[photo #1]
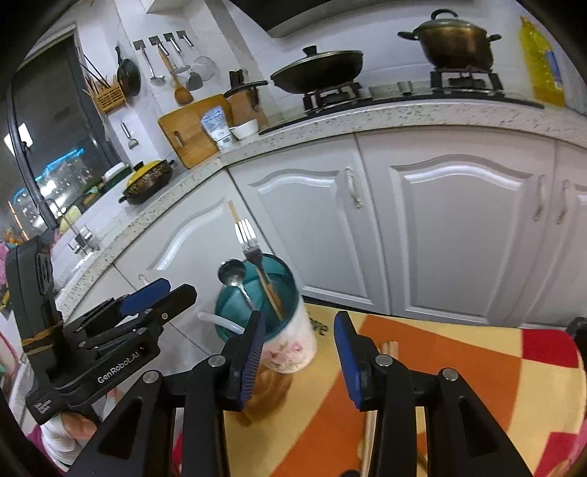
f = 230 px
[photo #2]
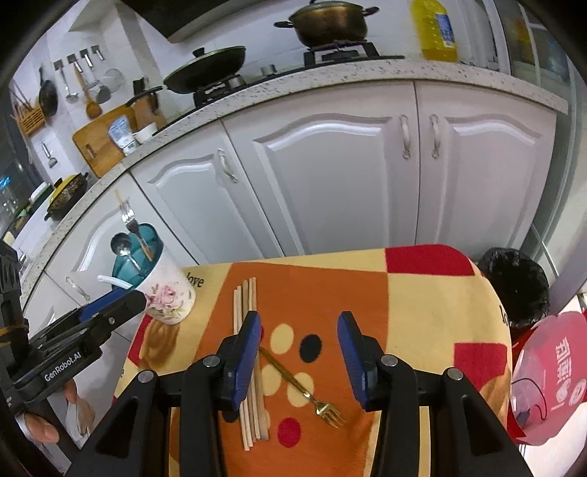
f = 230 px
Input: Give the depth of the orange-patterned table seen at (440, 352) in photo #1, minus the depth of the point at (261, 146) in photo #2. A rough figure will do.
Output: -26 cm
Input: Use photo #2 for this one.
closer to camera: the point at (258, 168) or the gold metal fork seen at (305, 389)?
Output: the gold metal fork seen at (305, 389)
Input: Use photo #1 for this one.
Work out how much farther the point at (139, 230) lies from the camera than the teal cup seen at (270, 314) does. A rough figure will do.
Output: 16 cm
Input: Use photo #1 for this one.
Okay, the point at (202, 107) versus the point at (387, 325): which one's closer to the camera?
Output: the point at (387, 325)
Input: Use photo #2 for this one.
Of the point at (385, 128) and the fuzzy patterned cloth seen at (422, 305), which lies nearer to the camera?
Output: the fuzzy patterned cloth seen at (422, 305)
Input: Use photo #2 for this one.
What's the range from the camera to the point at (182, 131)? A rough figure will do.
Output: 46 cm
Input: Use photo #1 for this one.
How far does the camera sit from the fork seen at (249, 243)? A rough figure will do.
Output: 29 cm
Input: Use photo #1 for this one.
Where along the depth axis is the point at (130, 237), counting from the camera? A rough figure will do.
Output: 46 cm
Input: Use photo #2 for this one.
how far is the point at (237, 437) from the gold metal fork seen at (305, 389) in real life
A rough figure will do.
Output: 10 cm
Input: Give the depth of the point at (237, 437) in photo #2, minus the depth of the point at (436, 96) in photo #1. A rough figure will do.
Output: -9 cm
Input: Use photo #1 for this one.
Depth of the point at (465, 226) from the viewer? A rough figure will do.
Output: 40 cm
